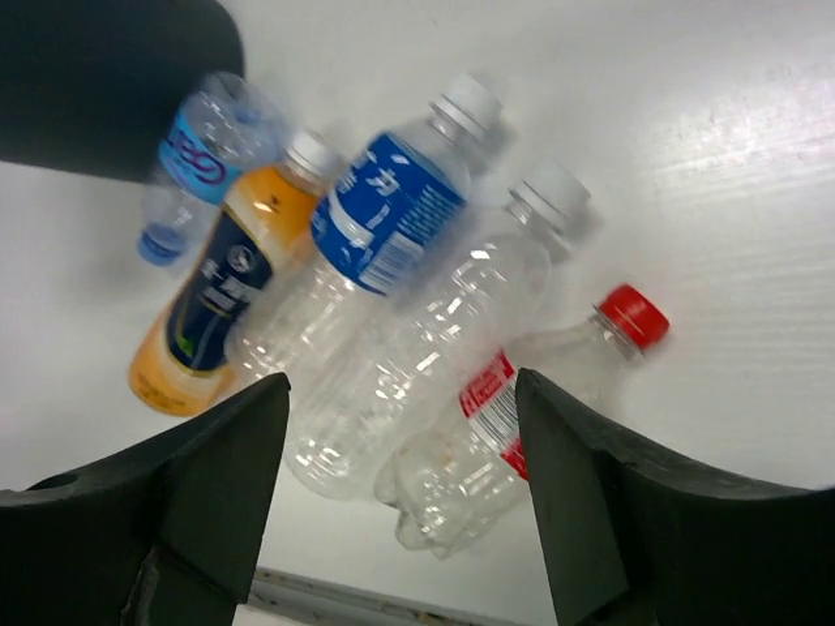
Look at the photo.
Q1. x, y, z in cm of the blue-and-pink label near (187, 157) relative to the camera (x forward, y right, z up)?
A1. (32.2, -14.6, 10.0)

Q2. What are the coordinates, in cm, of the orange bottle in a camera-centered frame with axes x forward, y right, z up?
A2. (30.3, -9.5, 4.8)

